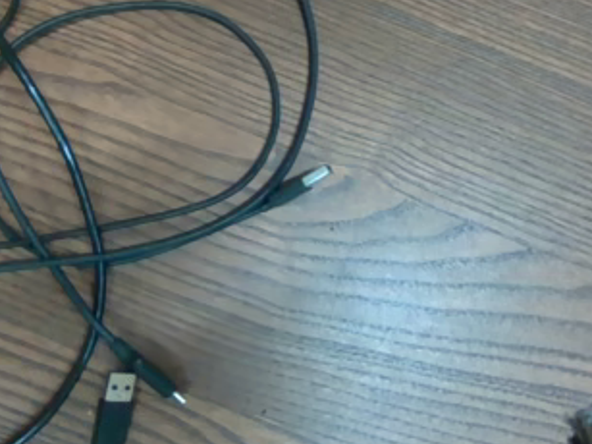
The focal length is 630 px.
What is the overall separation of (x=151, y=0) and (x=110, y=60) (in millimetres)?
37

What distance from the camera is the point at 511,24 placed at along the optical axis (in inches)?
12.86

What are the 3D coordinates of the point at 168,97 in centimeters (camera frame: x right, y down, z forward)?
(-6.1, -6.0, 30.0)

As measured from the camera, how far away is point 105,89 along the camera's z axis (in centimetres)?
29.6

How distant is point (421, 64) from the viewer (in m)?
0.318

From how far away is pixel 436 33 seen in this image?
1.053 ft

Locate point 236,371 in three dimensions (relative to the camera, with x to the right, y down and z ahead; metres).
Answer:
(-0.027, 0.068, 0.285)

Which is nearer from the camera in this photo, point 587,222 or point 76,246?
point 76,246

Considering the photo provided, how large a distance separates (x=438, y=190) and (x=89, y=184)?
0.548 feet

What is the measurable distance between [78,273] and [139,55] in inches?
4.28

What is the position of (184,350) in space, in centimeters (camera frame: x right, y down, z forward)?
(-5.1, 5.8, 28.3)

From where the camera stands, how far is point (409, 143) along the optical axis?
12.23 inches

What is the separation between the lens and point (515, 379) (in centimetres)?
30.0

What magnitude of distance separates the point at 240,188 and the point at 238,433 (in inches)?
4.41

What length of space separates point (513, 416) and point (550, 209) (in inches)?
3.99

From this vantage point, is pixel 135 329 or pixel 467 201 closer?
pixel 135 329

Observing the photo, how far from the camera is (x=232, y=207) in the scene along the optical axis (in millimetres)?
296

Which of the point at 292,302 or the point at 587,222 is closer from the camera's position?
the point at 292,302

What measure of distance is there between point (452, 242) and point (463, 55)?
0.315 ft

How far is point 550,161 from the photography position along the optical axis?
12.52 inches

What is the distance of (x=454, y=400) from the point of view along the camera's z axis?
295 millimetres
